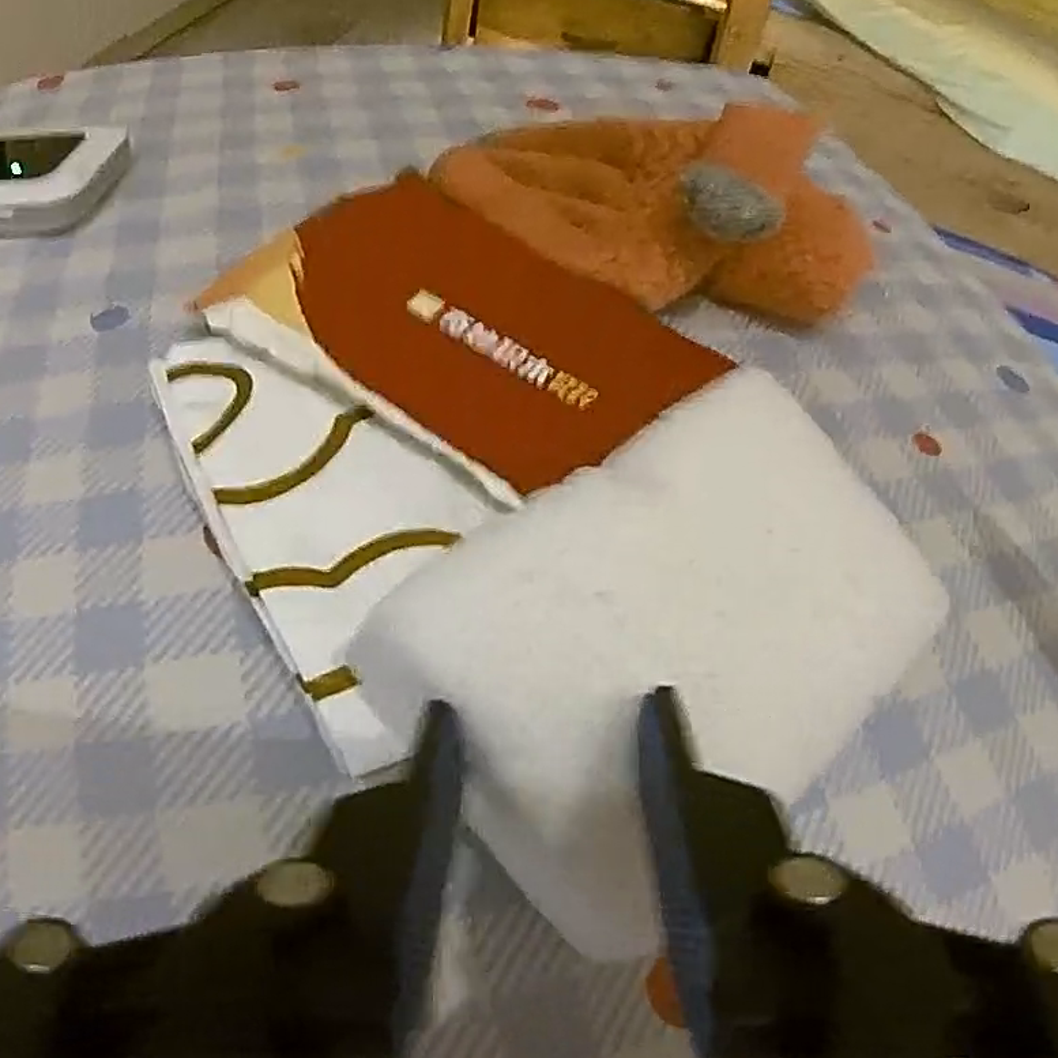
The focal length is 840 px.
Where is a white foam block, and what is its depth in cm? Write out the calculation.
Pixel: (720, 561)
Endpoints: (538, 497), (788, 800)
Span in pixels = sqrt((788 - 538)^2 + (800 - 497)^2) = 393 px
Physical span ≈ 6.5 cm
Distance = focal length * physical span / span in pixels = 840 * 6.5 / 393 = 13.9 cm
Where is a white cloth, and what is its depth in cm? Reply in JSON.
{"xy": [372, 488], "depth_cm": 17.1}
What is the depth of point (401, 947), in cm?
7.1
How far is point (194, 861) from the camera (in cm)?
12.8
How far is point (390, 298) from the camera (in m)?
0.202
